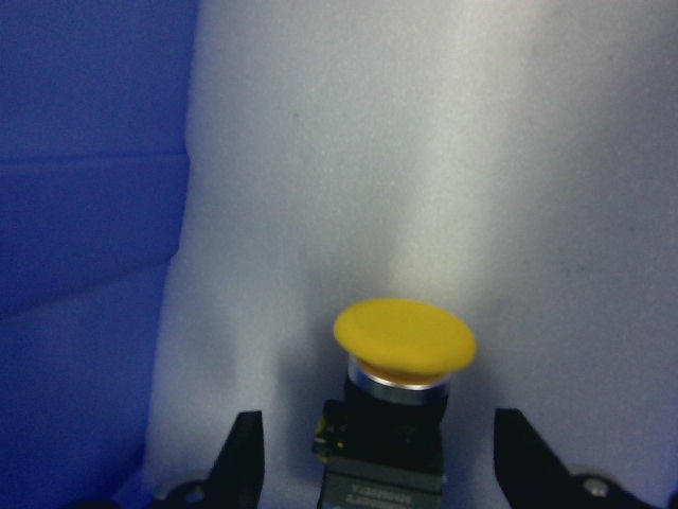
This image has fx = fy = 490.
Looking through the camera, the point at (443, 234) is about 15 cm away.
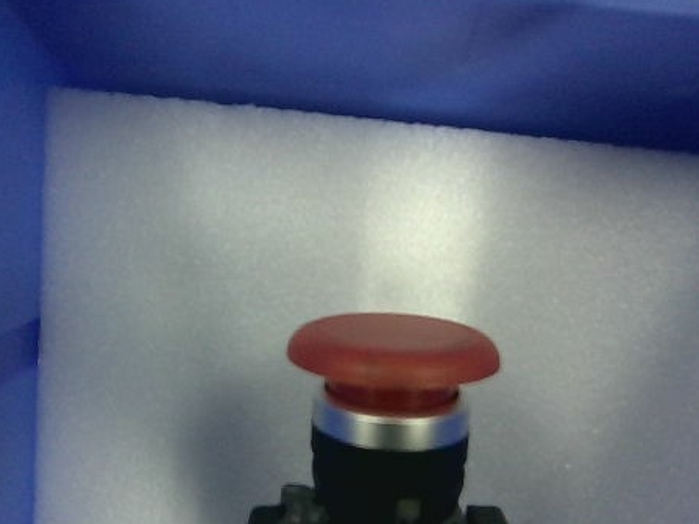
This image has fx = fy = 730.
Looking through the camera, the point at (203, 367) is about 17 cm away.
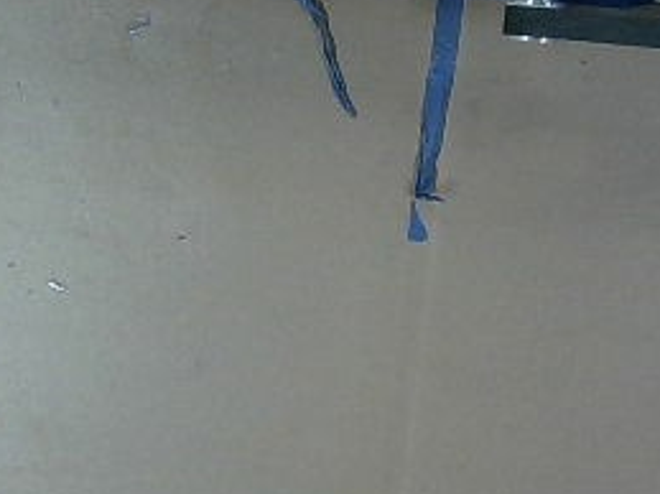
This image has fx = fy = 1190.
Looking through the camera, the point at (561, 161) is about 46 cm away.
